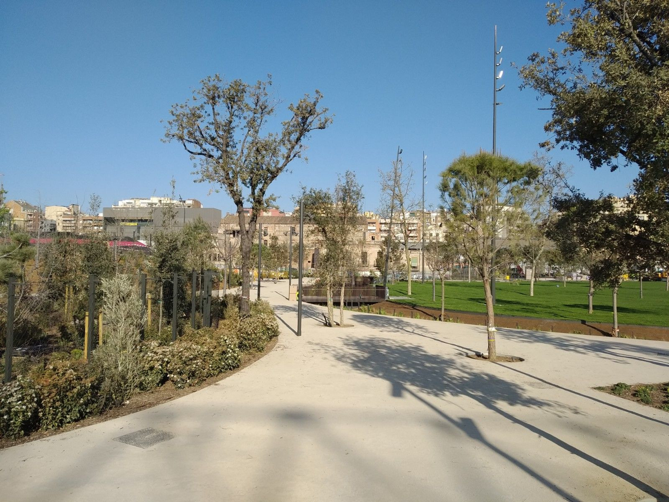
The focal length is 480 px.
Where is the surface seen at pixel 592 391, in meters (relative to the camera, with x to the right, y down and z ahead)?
(4.83, 2.63, 8.96)

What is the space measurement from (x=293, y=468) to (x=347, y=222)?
14.3 m

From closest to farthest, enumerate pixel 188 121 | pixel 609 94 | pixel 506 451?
pixel 506 451
pixel 609 94
pixel 188 121

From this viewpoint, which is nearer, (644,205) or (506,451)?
(506,451)

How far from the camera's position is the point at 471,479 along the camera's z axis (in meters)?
4.88

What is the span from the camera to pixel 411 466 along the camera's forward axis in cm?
521

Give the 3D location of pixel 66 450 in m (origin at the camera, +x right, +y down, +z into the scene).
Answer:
(-3.02, 2.25, 5.39)

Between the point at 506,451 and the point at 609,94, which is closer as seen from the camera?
the point at 506,451

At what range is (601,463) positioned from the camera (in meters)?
5.39

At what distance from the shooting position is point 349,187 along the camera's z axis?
19.6 m

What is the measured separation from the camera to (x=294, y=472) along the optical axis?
495 cm

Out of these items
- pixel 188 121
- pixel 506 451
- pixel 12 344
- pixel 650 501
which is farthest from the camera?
pixel 188 121

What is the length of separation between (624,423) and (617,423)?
0.31ft

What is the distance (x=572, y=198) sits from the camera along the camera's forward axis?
32.4 feet

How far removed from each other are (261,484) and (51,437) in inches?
120

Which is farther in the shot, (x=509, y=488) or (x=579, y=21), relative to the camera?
(x=579, y=21)

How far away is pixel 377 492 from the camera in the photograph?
14.9 feet

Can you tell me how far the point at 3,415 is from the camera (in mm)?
5758

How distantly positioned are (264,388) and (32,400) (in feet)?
12.2

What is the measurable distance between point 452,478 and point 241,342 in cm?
755

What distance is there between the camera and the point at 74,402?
21.2 feet

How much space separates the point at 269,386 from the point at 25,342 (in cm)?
613

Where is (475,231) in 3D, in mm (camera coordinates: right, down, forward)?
(3630, -511, 12312)
